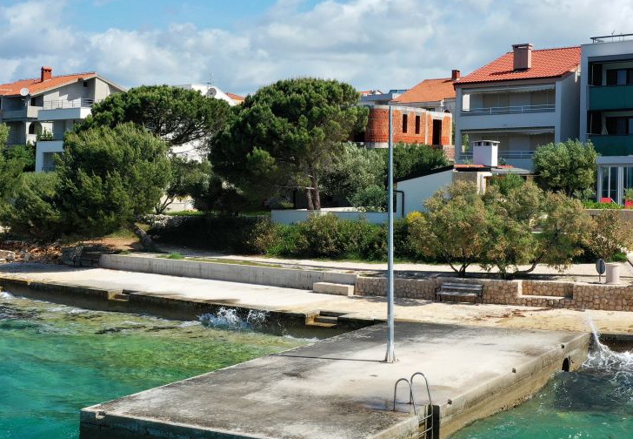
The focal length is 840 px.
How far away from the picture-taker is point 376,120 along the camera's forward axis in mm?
52941

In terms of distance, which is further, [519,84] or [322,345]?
[519,84]

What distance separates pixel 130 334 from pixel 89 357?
357 centimetres

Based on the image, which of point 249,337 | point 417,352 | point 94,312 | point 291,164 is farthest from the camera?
point 291,164

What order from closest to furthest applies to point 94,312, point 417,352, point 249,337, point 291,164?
point 417,352, point 249,337, point 94,312, point 291,164

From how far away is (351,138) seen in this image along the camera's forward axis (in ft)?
169

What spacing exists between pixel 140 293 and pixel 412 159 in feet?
60.4

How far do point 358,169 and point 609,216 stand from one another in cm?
1828

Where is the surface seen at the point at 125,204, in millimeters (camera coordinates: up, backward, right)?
(711, -40036, -8855)

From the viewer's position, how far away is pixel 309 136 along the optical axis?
135 feet

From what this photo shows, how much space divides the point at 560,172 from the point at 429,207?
12.1 meters

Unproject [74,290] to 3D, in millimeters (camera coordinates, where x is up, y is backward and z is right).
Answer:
(-2891, -35161, -9822)

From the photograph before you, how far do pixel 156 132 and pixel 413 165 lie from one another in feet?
55.5

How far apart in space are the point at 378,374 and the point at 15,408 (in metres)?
8.12

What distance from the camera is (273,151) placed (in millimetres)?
42074

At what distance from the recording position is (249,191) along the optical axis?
4300 centimetres

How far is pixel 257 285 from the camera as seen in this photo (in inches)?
1342

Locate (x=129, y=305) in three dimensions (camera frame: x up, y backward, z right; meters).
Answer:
(-3.28, -32.79, -7.12)

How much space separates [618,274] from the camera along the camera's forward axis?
26.8 metres

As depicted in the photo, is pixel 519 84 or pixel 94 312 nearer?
pixel 94 312

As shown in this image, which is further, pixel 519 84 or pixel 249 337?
pixel 519 84

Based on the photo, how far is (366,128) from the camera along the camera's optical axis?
5106cm

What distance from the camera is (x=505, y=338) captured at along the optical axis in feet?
72.1
